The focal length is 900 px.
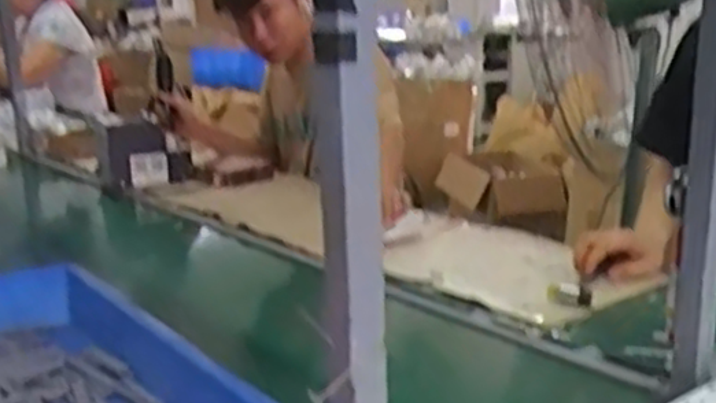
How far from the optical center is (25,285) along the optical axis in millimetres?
1141

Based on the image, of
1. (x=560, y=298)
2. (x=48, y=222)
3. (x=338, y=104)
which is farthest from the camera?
(x=48, y=222)

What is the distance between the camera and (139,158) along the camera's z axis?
7.138 ft

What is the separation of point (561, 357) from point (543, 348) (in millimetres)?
23

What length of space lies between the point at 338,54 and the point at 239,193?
148.3 cm

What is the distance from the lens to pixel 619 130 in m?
2.641

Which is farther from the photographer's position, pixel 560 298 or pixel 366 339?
pixel 560 298

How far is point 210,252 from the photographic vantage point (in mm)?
2181

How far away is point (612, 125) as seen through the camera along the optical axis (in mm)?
2646

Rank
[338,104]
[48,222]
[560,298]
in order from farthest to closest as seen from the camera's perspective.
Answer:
1. [48,222]
2. [560,298]
3. [338,104]

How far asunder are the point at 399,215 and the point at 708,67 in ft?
2.618

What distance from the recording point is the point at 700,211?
0.864m

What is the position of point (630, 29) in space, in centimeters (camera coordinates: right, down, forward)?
(57.7, -36.3, 192.0)

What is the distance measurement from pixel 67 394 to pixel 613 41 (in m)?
1.473

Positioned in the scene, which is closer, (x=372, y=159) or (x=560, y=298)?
(x=372, y=159)

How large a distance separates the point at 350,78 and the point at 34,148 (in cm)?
235.8

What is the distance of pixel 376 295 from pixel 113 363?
51.6cm

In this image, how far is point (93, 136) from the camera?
2.797 m

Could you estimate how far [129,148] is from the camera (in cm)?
217.8

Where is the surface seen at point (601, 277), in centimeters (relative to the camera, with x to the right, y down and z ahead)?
(34.8, 10.9, 127.2)

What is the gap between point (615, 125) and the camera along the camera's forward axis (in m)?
2.646

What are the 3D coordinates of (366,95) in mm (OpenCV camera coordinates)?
(6, -68, 585)
